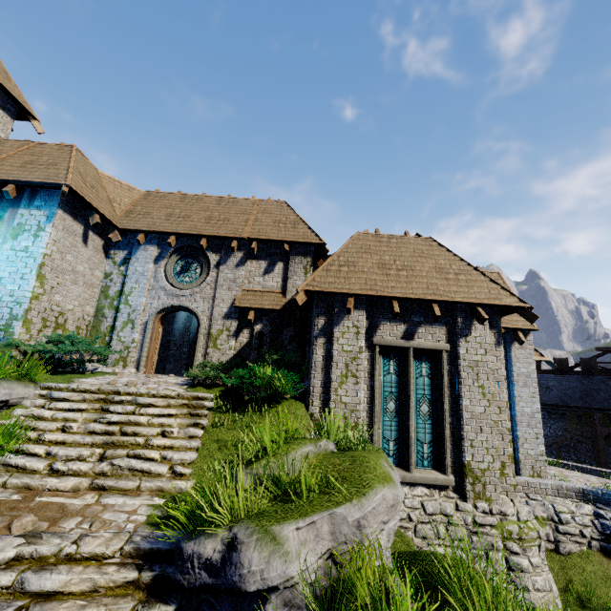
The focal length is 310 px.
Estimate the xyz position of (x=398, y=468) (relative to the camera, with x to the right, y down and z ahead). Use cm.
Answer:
(265, 464, 871)

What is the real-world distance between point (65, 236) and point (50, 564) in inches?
407

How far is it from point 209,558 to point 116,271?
1248cm

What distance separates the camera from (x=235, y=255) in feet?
43.1

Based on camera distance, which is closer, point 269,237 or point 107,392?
point 107,392

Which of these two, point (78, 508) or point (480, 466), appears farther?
point (480, 466)

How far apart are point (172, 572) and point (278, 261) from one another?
10854 mm

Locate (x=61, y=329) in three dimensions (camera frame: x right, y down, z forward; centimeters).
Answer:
(-880, 88, 1102)

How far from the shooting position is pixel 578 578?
827cm

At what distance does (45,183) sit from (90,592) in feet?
37.7

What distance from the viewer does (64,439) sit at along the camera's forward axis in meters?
6.62

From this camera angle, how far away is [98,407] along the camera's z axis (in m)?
7.75

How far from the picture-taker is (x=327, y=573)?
3.70m

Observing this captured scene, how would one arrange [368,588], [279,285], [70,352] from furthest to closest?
[279,285], [70,352], [368,588]

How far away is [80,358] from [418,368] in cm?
1084

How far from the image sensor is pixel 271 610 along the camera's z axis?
3279 mm

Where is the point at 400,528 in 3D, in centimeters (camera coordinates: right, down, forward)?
(244, 573, 785)

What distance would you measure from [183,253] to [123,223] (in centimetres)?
286

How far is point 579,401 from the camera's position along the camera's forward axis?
1030 inches

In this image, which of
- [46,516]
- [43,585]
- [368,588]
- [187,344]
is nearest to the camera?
[368,588]

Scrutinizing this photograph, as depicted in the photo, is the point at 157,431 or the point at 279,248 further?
the point at 279,248

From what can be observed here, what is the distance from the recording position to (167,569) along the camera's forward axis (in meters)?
4.21

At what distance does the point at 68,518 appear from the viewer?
4.98 metres
